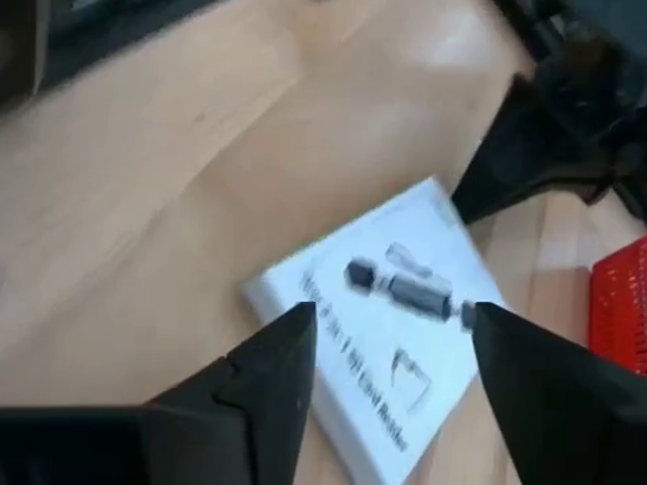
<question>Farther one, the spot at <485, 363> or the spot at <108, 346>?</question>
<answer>The spot at <108, 346>.</answer>
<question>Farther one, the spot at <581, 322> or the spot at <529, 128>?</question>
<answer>The spot at <581, 322>.</answer>
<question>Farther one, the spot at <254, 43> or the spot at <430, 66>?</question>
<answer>The spot at <430, 66>.</answer>
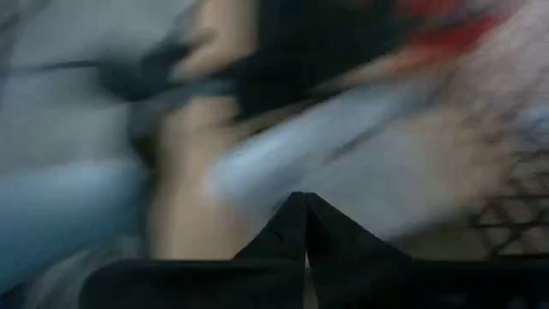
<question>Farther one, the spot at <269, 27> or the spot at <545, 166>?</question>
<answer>The spot at <545, 166>.</answer>
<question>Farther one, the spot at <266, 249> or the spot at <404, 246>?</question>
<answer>The spot at <404, 246>.</answer>
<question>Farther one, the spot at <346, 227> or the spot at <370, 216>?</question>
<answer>The spot at <370, 216>.</answer>
